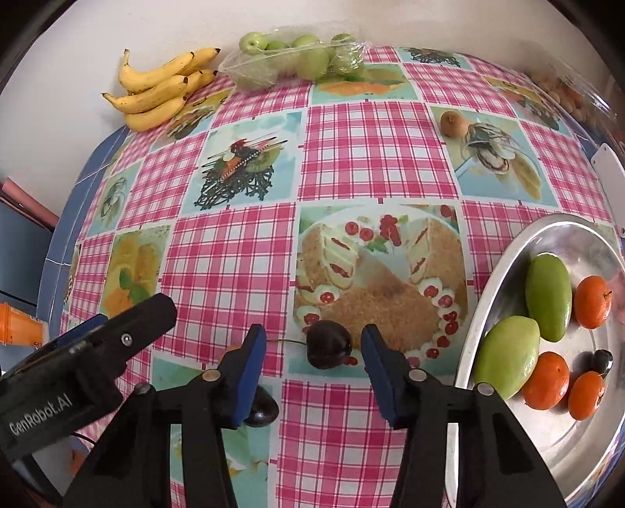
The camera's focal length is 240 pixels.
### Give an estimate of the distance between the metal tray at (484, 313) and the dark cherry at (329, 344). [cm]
8.3 centimetres

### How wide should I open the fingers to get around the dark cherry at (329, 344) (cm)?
2.5 centimetres

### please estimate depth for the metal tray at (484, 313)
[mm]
95 millimetres

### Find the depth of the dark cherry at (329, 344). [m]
0.121 metres

